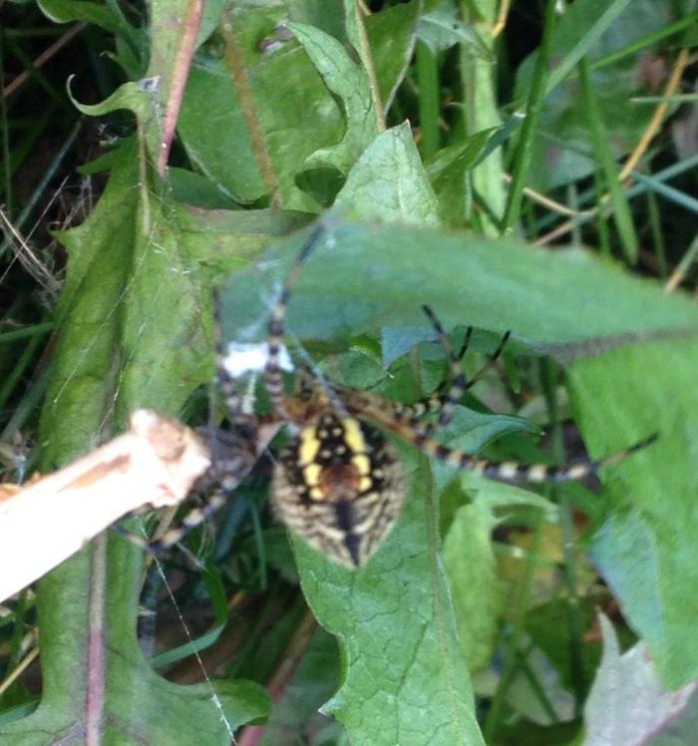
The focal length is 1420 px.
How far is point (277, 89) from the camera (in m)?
0.14
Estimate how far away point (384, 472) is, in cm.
12.7
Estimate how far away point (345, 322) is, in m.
0.12
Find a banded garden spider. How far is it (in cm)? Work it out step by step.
Position in the image: (350, 449)
Edges: (214, 457), (645, 445)
Apparent size = √((645 − 214)² + (457 − 445)²) = 431 px
Physical size ≈ 3.9 cm
Depth = focal length × physical size / apparent size = 1420 × 3.9 / 431 = 12.8 cm
